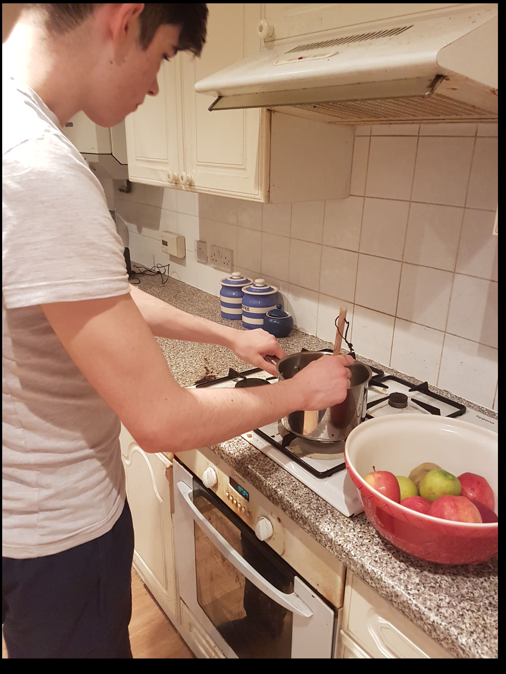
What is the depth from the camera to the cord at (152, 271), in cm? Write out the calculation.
Edge pixels: (129, 275), (169, 275)
Real size across the view ≈ 18.5 cm
Size in the image = 169 - 129 = 40 px
Focal length ≈ 490 px
Distance = focal length × real size / size in the image = 490 × 18.5 / 40 = 226.6 cm
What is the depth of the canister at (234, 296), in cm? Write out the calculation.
Edge pixels: (239, 272), (225, 318)
Real size across the view ≈ 18.0 cm
Size in the image = √((239 - 225)² + (318 - 272)²) = 48 px
Distance = focal length × real size / size in the image = 490 × 18.0 / 48 = 183.8 cm
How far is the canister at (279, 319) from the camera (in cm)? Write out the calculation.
Edge pixels: (281, 305), (264, 330)
Real size across the view ≈ 10.3 cm
Size in the image = √((281 - 264)² + (330 - 305)²) = 30 px
Distance = focal length × real size / size in the image = 490 × 10.3 / 30 = 168.2 cm
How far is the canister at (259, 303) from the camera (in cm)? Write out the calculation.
Edge pixels: (259, 278), (259, 327)
Real size across the view ≈ 17.2 cm
Size in the image = 327 - 278 = 49 px
Distance = focal length × real size / size in the image = 490 × 17.2 / 49 = 172.0 cm
